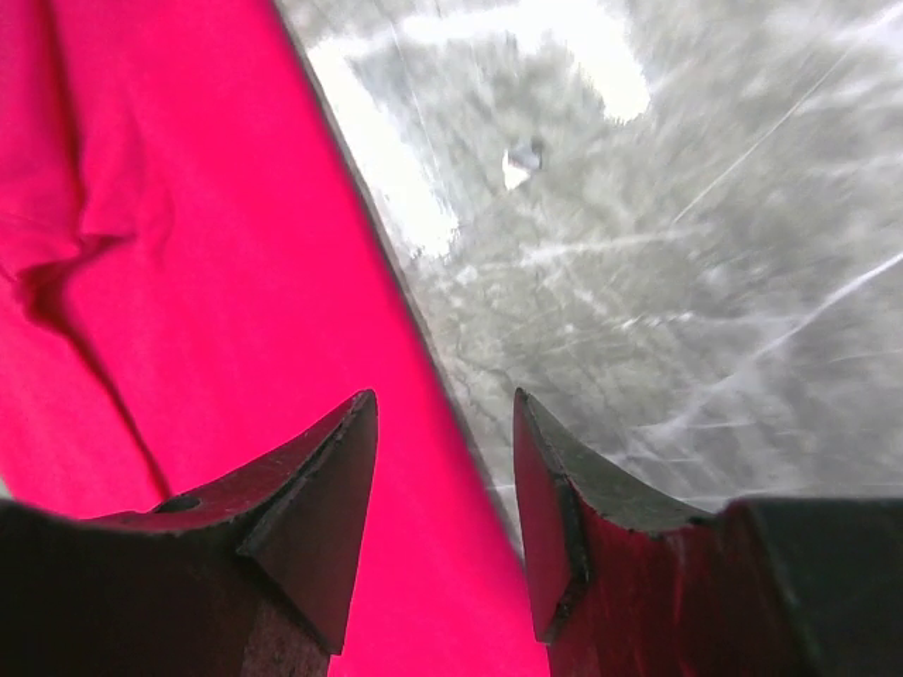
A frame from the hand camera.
Where does the red cloth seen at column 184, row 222 sit laterally compared with the fingertips in cm? Positive means right. -10.1
Would the gripper still be short of the red cloth after advancing 4.2 centimeters in the direction it points? Yes
